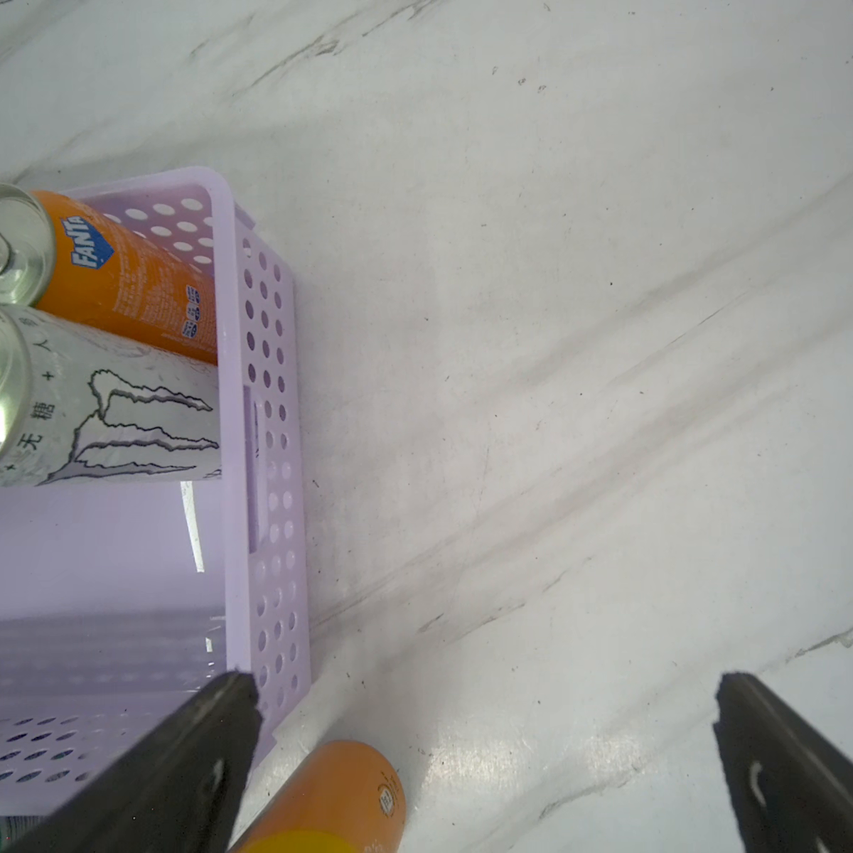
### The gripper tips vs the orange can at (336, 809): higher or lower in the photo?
Higher.

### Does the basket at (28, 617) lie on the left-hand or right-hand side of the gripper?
Left.

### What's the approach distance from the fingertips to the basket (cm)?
15.1 centimeters.

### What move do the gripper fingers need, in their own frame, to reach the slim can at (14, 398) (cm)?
14.5 centimeters left / 3.0 centimeters up / 7.0 centimeters forward.

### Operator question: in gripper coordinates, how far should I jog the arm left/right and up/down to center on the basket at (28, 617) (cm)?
28.7 centimeters left / 14.3 centimeters down.

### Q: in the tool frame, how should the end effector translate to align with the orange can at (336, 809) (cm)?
6.6 centimeters left / 14.3 centimeters down.

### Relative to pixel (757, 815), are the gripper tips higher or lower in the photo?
Higher.

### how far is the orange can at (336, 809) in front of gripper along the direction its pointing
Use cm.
5.3 centimeters.

